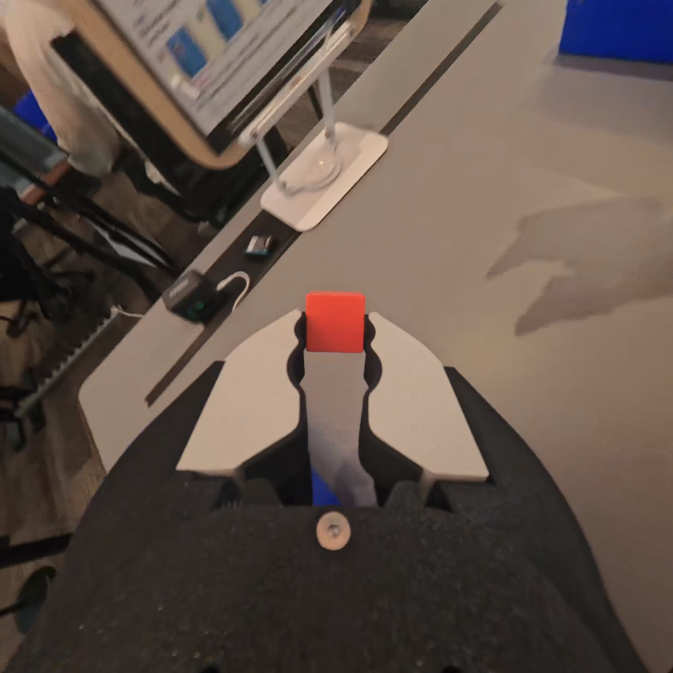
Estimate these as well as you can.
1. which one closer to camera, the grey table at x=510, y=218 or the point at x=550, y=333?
Between the grey table at x=510, y=218 and the point at x=550, y=333, the one that comes first in depth is the point at x=550, y=333.
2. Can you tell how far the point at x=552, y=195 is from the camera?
The point at x=552, y=195 has a depth from the camera of 36.4 cm.
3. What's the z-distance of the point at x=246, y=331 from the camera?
From the lens, the point at x=246, y=331 is about 46.0 cm away.
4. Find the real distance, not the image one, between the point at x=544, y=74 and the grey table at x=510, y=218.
A string stretched from the point at x=544, y=74 to the grey table at x=510, y=218 would measure 27.2 cm.
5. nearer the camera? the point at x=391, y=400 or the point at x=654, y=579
The nearer to the camera, of the point at x=391, y=400 and the point at x=654, y=579, is the point at x=391, y=400.
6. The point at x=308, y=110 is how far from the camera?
Measured from the camera, the point at x=308, y=110 is 192.5 cm away.
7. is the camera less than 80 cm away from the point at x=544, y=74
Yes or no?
yes
